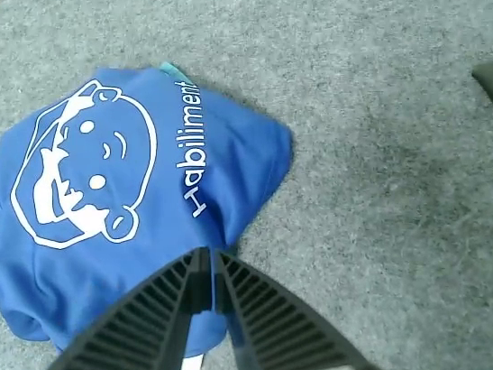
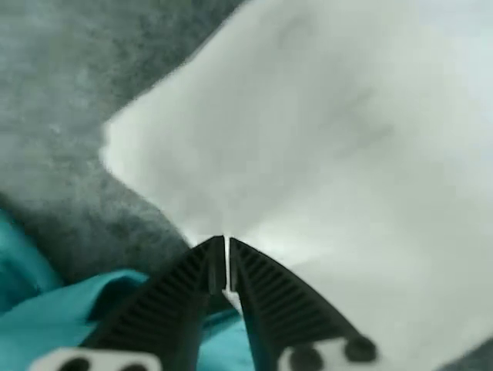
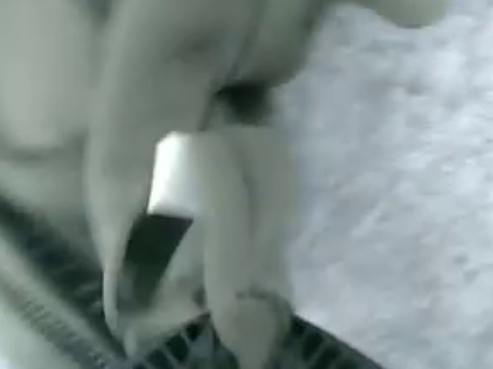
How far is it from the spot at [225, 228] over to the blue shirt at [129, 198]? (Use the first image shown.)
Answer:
2.8 inches.
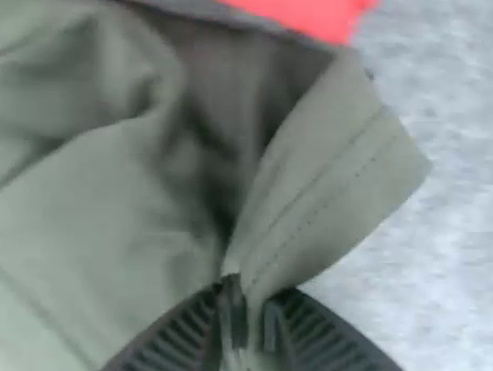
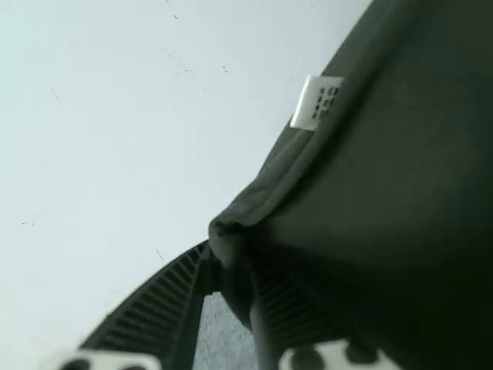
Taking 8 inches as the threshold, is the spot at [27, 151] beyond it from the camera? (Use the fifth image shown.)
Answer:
Yep.
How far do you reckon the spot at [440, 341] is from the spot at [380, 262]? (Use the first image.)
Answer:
2.4 inches.
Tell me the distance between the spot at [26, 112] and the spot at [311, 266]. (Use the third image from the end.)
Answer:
3.7 inches.
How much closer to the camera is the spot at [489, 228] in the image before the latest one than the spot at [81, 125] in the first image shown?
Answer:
6.0 inches.
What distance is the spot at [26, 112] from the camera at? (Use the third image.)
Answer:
7.5 inches.
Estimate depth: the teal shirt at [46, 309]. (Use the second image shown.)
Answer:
4.7 inches.
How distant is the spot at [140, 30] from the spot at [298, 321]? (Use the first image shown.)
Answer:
14.6 inches.
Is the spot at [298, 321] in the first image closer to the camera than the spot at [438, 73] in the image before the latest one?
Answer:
Yep.
